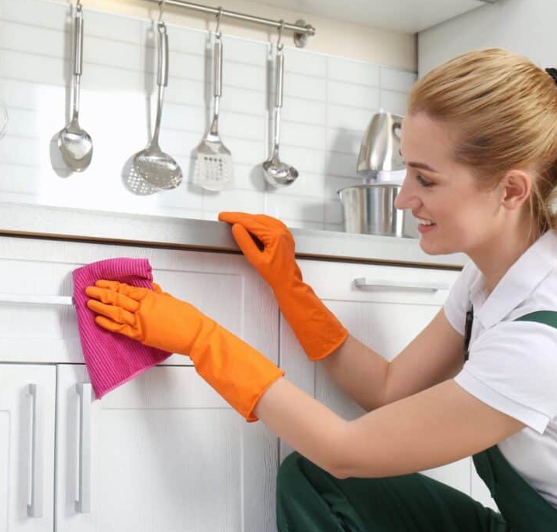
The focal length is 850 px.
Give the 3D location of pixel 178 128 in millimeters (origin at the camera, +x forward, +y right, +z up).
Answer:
(2071, -246, 338)

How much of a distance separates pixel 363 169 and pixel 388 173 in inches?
2.6

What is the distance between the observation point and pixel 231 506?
1428 millimetres

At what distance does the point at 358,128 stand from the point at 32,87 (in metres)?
0.87

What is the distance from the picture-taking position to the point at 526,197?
49.0 inches

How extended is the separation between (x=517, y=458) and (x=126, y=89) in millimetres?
1256

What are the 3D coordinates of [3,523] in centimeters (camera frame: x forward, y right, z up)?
(124, -40, -38)

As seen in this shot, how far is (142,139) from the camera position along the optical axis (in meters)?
2.03

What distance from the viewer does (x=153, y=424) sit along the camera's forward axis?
4.48 ft

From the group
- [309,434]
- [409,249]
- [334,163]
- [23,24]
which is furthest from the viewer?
[334,163]

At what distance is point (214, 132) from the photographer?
6.81 feet

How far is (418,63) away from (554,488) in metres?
1.49

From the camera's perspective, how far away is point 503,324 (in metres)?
1.18

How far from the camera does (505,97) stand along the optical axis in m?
1.20

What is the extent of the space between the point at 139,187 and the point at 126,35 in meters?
0.37

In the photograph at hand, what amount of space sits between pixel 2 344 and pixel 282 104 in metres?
1.17

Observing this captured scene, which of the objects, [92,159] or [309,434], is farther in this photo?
[92,159]

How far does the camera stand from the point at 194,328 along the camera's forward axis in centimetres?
130

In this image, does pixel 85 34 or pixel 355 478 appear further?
pixel 85 34

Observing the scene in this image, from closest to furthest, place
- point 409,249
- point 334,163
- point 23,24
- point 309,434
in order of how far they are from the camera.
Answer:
1. point 309,434
2. point 409,249
3. point 23,24
4. point 334,163

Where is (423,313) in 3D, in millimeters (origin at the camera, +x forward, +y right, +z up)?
(1655, 283, -93)

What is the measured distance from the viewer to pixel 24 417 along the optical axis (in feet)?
4.15

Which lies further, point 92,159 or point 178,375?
point 92,159
